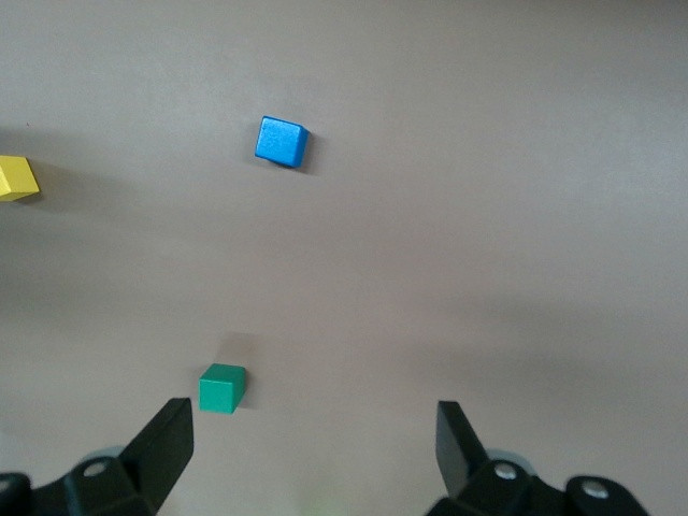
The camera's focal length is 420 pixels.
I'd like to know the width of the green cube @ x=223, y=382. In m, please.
Probably around 0.065 metres.
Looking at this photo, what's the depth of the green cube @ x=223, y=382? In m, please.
The depth is 0.569 metres.
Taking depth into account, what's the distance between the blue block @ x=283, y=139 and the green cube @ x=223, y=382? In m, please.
About 0.334 metres, straight-line.
